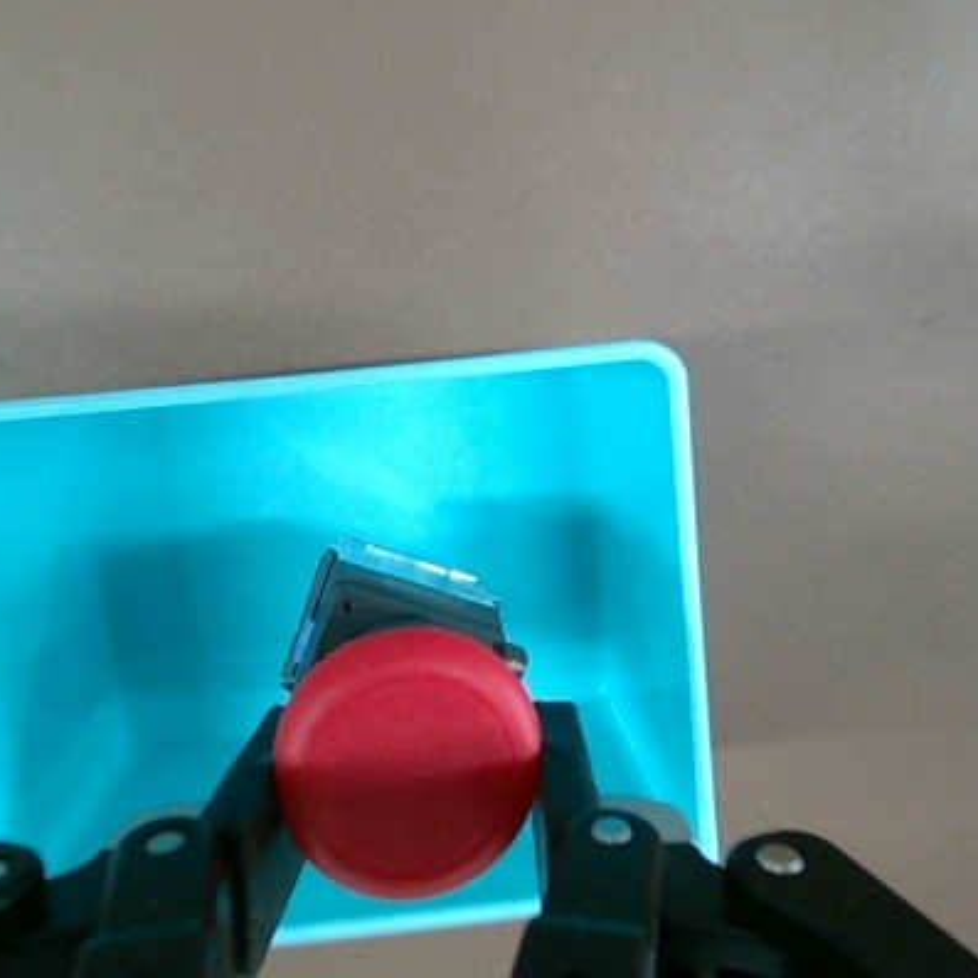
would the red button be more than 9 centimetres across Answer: nope
